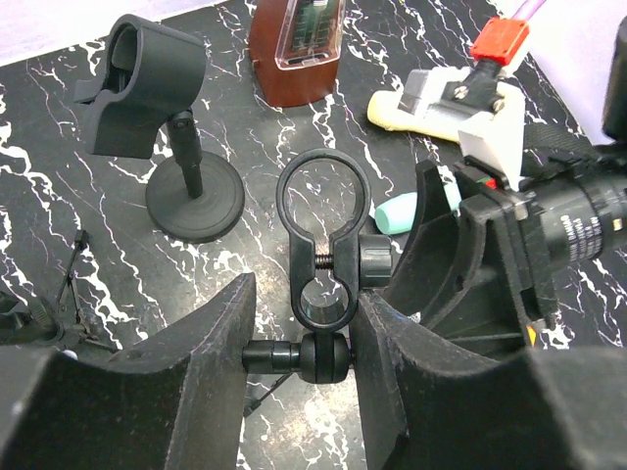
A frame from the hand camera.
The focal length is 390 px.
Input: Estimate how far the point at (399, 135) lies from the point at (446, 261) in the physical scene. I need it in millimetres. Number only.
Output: 305
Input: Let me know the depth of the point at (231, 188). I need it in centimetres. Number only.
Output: 44.4
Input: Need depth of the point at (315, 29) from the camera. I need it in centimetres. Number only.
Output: 40.9
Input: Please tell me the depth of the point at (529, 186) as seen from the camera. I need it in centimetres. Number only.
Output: 21.2
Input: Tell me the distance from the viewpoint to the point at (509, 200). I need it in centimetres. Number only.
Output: 17.8
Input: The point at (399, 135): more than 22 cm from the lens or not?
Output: yes
